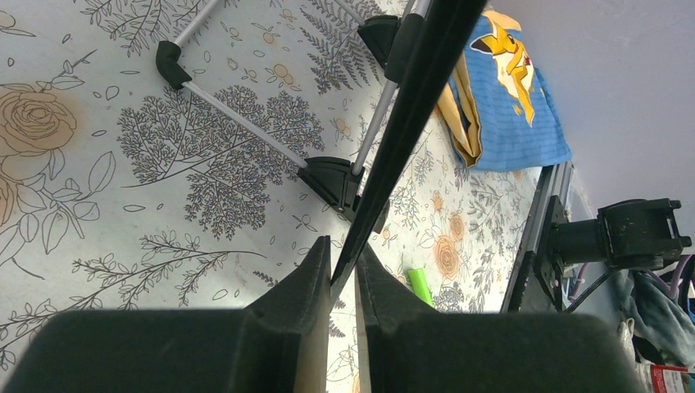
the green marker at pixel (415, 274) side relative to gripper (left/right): right
